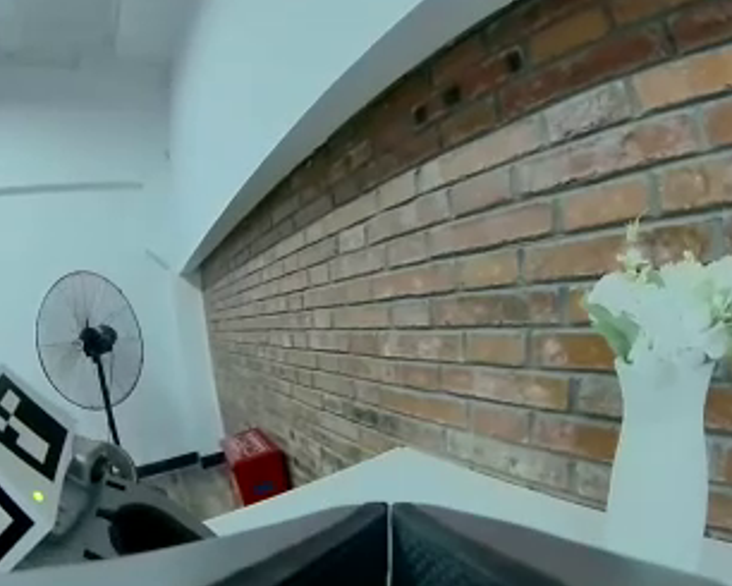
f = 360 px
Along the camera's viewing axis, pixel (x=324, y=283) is 932 mm out.
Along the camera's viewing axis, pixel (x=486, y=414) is 518 mm out.
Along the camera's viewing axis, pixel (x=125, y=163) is 2253 mm out.
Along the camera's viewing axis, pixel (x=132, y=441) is 2177 mm out.
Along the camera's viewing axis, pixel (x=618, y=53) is 319 mm out.
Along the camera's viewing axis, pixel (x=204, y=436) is 2408 mm out.
